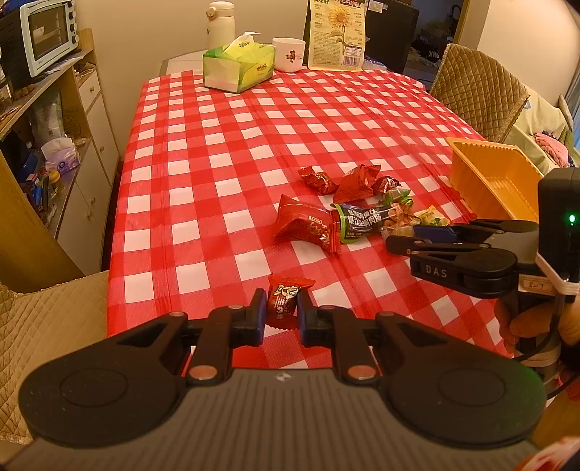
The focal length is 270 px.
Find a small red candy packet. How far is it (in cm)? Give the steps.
Position in the image: (305, 221)
Edge pixels: (277, 215), (339, 232)
Size in the image = √((339 - 277)² + (232 - 215)²) = 64 px
Real size ≈ 6.3 cm
Depth = focal length · real size / size in the image = 270 · 6.3 / 64 = 26.6 cm
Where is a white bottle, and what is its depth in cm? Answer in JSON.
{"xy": [220, 12], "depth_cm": 46.7}
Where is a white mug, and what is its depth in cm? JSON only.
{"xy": [289, 48], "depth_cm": 55.2}
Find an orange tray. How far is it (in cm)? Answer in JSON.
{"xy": [494, 177], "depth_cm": 41.0}
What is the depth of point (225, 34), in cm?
51.0
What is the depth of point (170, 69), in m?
0.611
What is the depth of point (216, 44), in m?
0.525
